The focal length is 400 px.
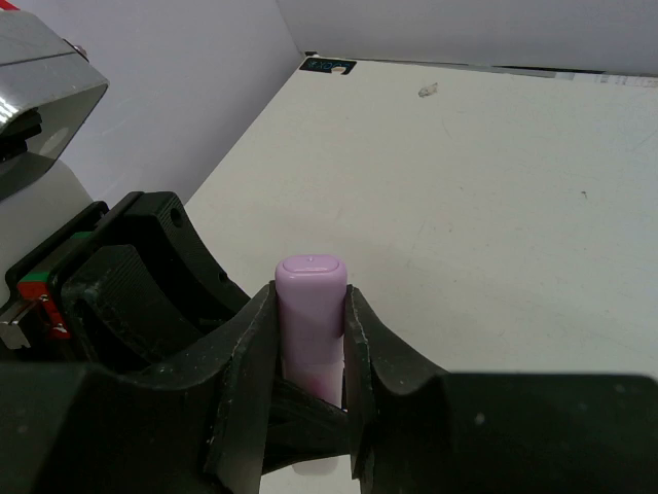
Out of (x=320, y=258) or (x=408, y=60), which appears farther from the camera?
(x=408, y=60)

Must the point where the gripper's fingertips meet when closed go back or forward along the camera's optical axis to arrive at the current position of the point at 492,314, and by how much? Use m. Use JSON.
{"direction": "forward", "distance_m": 0.226}

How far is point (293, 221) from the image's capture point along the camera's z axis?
0.511 m

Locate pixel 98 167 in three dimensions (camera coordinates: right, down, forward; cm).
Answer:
(-32.3, -12.0, 55.9)

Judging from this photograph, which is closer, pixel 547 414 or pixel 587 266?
pixel 547 414

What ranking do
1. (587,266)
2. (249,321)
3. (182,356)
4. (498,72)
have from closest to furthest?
(182,356)
(249,321)
(587,266)
(498,72)

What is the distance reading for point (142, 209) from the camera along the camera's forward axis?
13.5cm

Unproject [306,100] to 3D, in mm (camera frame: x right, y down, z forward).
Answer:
(-35, -236, 622)

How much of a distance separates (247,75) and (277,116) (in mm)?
148

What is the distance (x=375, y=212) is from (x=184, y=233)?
0.346 meters

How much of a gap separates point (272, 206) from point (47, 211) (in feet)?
1.382

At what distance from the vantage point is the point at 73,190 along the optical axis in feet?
0.426

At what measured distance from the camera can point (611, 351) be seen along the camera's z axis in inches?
12.99

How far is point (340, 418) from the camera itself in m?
0.153

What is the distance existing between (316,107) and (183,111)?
8.42 inches

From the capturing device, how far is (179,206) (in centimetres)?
15.5

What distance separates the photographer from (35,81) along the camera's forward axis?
3.39 inches

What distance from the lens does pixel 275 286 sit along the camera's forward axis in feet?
0.458

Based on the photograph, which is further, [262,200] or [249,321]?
[262,200]

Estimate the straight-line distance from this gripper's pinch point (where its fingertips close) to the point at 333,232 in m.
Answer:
0.336

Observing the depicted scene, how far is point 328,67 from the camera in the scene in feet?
2.121

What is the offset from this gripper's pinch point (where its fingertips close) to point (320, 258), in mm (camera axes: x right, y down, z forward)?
(3, -15, -19)

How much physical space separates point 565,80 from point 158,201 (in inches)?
20.37

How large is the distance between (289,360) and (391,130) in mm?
449

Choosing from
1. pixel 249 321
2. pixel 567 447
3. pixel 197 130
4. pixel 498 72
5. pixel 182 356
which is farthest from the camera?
pixel 197 130

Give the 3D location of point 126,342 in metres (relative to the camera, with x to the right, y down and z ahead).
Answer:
(-0.057, 0.025, 0.112)

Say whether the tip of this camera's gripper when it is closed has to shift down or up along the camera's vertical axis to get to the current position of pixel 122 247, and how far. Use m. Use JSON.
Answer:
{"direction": "up", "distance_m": 0.018}
